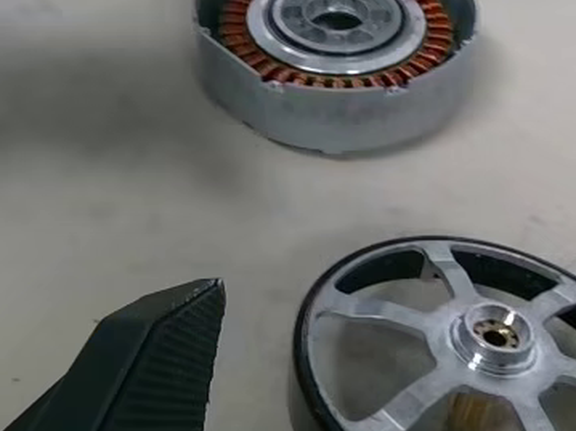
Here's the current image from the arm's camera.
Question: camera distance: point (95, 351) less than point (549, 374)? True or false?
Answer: true

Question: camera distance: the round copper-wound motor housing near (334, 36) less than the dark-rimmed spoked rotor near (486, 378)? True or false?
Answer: false

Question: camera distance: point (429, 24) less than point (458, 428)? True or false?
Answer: false

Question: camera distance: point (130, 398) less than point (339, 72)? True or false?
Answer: true

